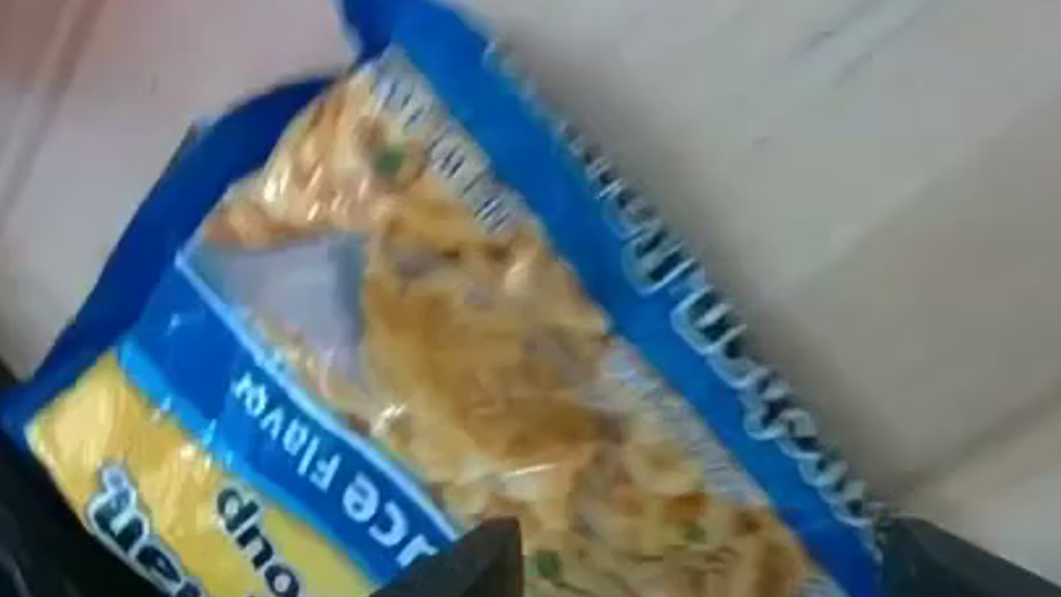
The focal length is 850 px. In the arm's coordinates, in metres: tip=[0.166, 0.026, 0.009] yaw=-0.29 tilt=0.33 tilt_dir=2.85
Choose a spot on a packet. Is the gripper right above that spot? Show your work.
Packet: at (402, 344)
Going straight down, the gripper lands at: (707, 554)
Gap right in the picture ≈ -0.043 m
Gap up in the picture ≈ 0.025 m
Picture right, in the arm's axes = (cos(yaw), sin(yaw)) = (cos(-0.29), sin(-0.29)) = (0.958, -0.286)
Picture up, in the arm's axes = (-sin(yaw), cos(yaw)) = (0.286, 0.958)
Move = gap right · picture right + gap up · picture up = -0.043 · (0.958, -0.286) + 0.025 · (0.286, 0.958) = (-0.034, 0.036) m
Goal = tip + move = (0.166, 0.026) + (-0.034, 0.036) = (0.132, 0.062) m
Distance to move = √((-0.034)² + 0.036²) = 0.050 m
Lined up (within 0.02 m)? 0.050 ≥ 0.02, so no
